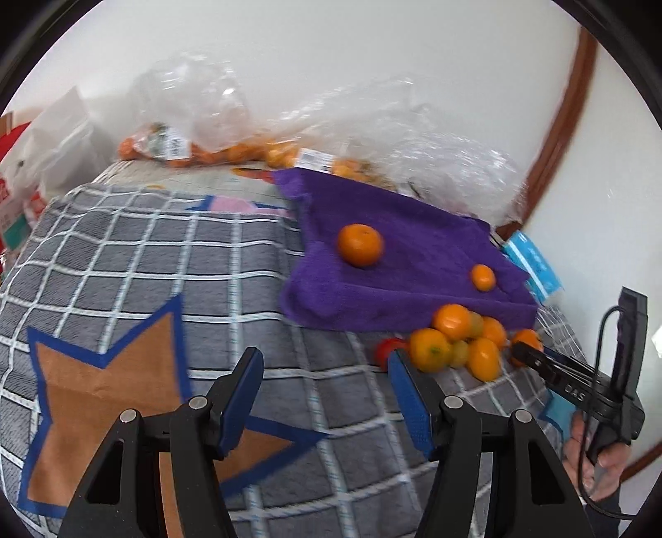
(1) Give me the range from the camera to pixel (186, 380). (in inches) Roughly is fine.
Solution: 5 inches
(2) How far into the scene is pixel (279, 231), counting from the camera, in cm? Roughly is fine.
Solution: 23 centimetres
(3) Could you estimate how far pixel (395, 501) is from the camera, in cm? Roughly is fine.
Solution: 10 centimetres
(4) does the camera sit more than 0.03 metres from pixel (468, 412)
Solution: Yep
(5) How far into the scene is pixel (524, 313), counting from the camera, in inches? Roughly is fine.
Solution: 10 inches
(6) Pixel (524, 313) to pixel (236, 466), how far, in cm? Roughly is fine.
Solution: 33 centimetres
